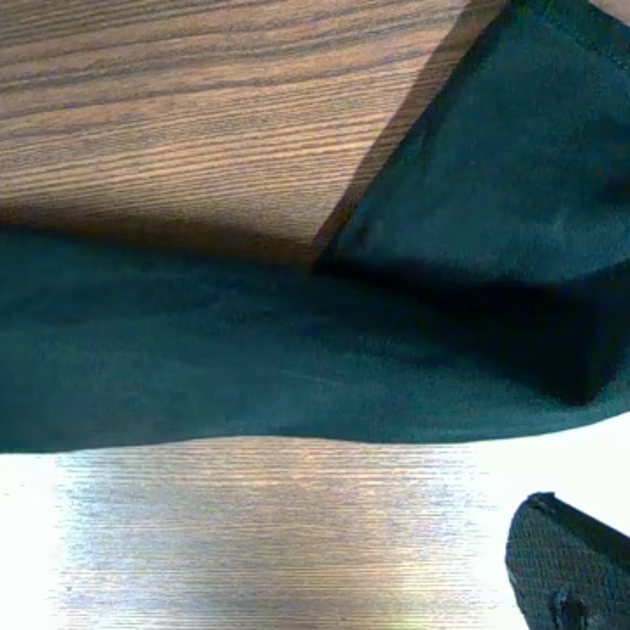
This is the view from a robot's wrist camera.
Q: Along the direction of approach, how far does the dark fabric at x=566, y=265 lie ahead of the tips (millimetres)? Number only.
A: 111
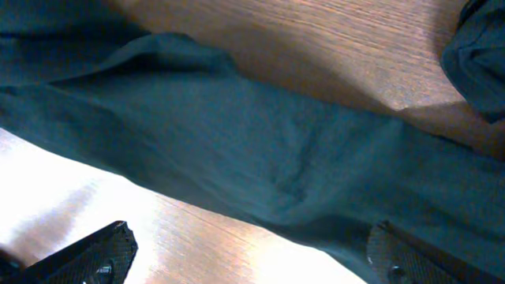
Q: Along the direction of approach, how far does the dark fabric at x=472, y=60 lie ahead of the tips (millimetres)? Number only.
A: 151
